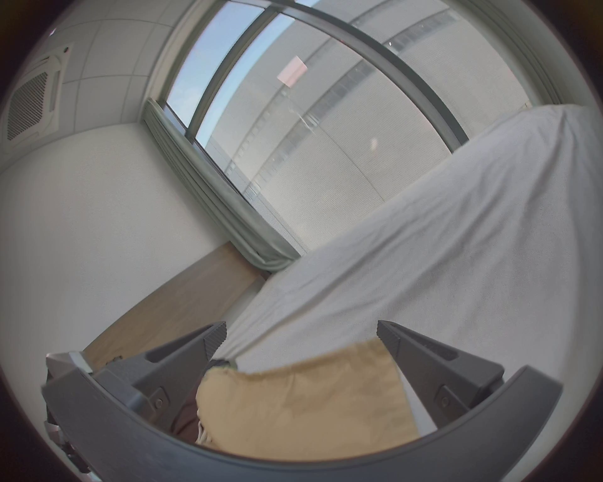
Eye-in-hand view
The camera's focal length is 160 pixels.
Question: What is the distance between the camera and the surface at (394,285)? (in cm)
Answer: 28.5cm

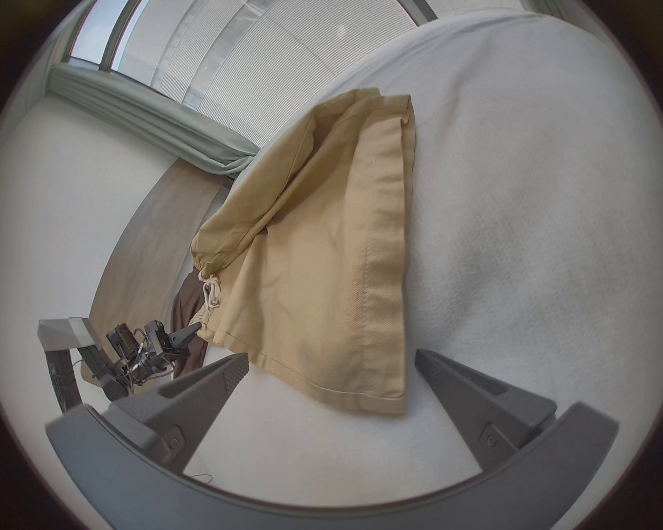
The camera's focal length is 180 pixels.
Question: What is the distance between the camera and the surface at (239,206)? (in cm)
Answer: 20.3cm

